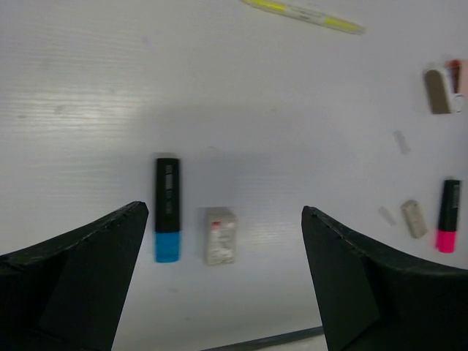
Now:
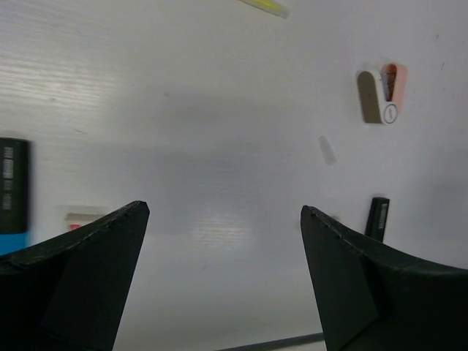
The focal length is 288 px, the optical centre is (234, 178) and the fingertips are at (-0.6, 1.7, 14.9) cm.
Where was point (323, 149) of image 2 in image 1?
[398, 141]
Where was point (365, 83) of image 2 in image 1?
[432, 80]
